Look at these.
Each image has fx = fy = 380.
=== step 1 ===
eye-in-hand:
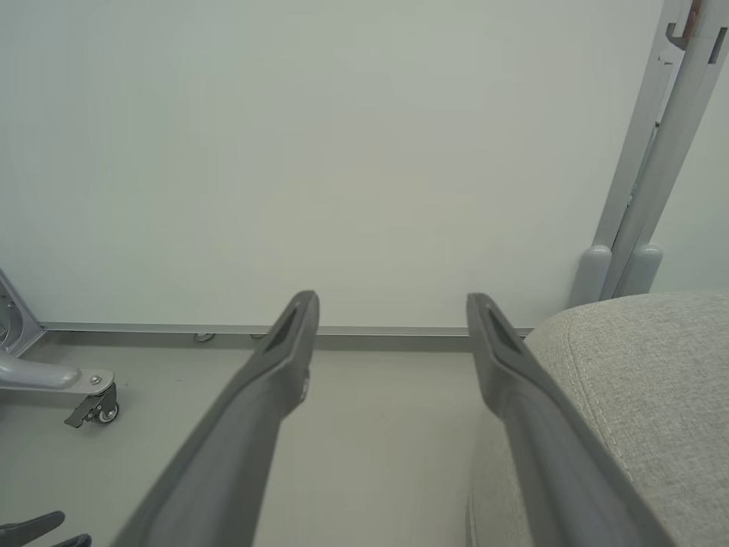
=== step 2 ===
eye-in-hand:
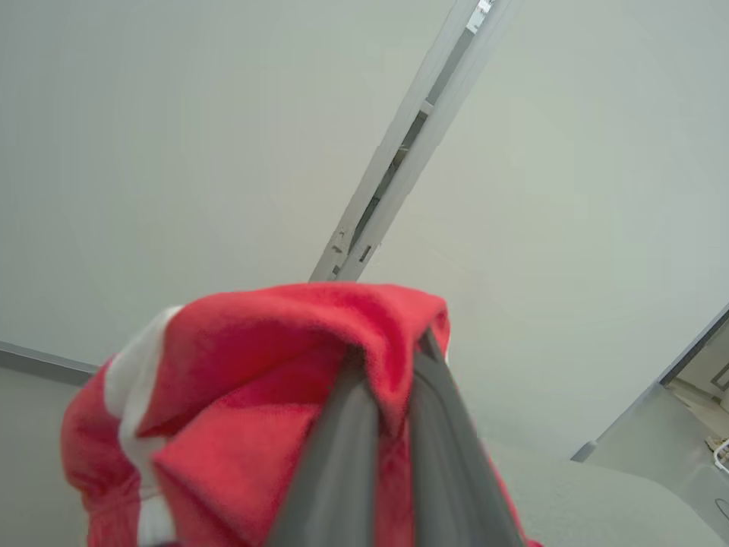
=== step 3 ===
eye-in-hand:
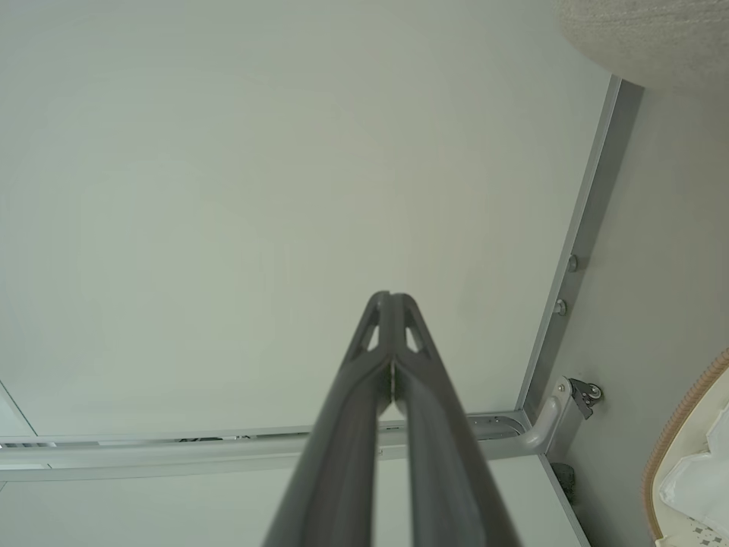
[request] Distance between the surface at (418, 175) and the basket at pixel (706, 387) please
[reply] 45.4 centimeters
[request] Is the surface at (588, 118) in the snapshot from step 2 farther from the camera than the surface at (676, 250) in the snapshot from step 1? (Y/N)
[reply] Y
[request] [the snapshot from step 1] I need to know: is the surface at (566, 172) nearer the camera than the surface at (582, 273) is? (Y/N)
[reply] Y
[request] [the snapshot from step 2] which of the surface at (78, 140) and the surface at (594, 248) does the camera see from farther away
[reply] The surface at (594, 248)
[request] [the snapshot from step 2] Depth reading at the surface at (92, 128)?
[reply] 51.5 centimeters
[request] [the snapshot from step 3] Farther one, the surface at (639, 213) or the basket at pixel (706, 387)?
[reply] The surface at (639, 213)
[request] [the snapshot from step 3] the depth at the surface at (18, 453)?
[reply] 77.3 centimeters
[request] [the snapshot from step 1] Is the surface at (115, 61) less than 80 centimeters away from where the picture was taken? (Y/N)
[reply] Y
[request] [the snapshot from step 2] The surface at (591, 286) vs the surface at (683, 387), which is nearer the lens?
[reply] The surface at (591, 286)
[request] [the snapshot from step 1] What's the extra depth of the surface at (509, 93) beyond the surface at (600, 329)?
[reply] 15.9 centimeters
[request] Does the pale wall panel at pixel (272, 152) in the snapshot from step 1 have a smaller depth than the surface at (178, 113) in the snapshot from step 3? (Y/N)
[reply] Y
